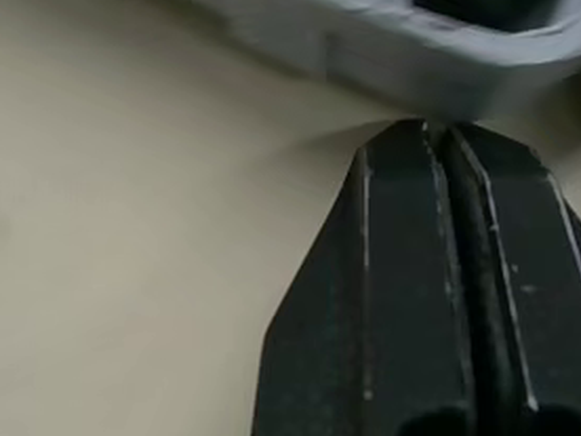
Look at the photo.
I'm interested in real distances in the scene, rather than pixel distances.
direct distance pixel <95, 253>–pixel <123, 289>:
0.6 cm
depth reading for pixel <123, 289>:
9.6 cm
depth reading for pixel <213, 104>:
10.2 cm
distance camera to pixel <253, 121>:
10.1 cm
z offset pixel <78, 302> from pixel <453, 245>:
2.6 cm
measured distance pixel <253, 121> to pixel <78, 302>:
2.8 cm
